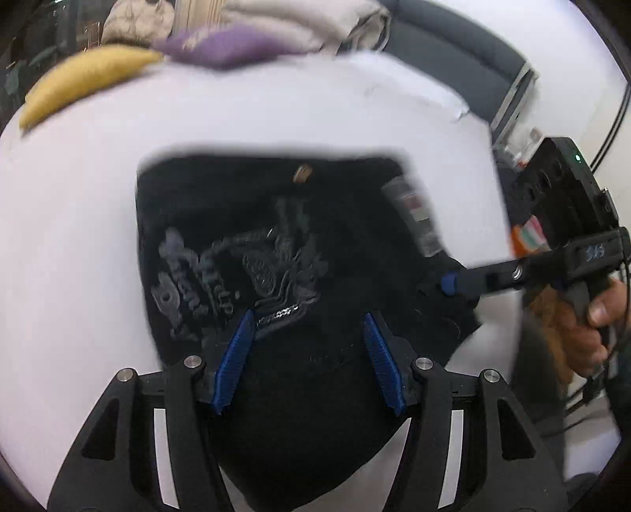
(1) Quick one: depth of the spot at 283,89?
A) 20.1 inches
B) 30.4 inches
Solution: A
(2) What distance separates the spot at 254,114 from the camera?
A) 31.5 inches
B) 15.0 inches
Solution: B
(3) how much further is the spot at 105,234 than the spot at 206,408 from the cam
A) 4.7 inches
B) 7.6 inches
Solution: A
(4) Looking at this photo, what's the depth of the spot at 303,104?
A) 25.6 inches
B) 18.3 inches
Solution: B
(5) Which one's nearer, the spot at 138,381 or the spot at 238,68?
A) the spot at 138,381
B) the spot at 238,68
Solution: A
(6) Find the distance between the spot at 303,104 and the spot at 283,89.
A) 4.5 inches
B) 2.5 inches
C) 8.2 inches
Solution: A
(7) Judging from the image, how far is the spot at 254,114 from the spot at 238,68?
A) 16.2 inches
B) 31.6 inches
Solution: A
